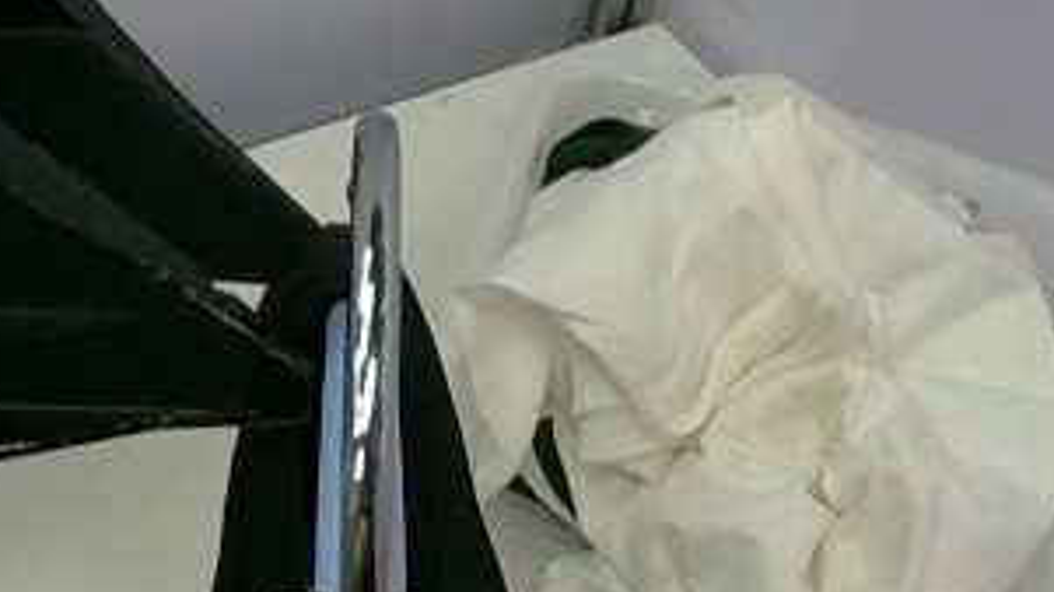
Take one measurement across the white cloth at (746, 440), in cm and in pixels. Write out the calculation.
Physical span ~ 22.3 cm
Opposite edges: (482, 282), (999, 591)
Span in the image = sqrt((999 - 482)**2 + (591 - 282)**2) = 602 px
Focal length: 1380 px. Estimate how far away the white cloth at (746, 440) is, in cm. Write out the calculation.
Distance = focal length * physical span / span in the image = 1380 * 22.3 / 602 = 51.1 cm
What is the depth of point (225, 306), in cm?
23.3
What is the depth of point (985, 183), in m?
0.62
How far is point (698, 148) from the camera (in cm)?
53.6
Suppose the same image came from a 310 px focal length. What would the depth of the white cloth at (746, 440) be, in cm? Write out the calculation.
Distance = focal length * physical span / span in the image = 310 * 22.3 / 602 = 11.5 cm
